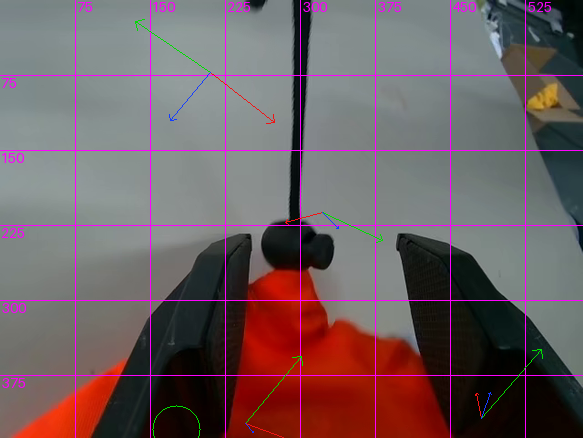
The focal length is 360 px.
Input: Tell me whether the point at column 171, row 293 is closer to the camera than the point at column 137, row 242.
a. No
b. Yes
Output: b
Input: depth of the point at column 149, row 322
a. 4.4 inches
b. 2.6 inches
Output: b
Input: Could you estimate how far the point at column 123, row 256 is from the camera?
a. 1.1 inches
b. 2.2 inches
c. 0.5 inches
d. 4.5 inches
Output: d
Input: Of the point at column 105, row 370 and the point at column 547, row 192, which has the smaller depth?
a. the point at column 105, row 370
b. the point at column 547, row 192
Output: a
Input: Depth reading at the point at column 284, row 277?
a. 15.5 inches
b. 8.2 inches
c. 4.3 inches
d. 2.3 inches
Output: c
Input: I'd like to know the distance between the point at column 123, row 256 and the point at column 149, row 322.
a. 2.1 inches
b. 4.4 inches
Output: a
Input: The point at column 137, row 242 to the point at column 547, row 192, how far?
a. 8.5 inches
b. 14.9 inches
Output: a
